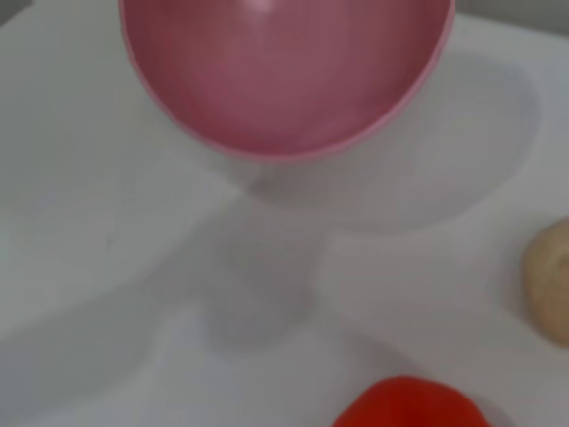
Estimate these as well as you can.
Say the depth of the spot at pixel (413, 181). 31.4 centimetres
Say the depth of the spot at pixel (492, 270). 26.9 centimetres
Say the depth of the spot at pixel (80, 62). 49.7 centimetres
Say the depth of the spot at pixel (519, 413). 23.0 centimetres
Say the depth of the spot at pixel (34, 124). 45.8 centimetres
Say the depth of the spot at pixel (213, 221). 33.7 centimetres
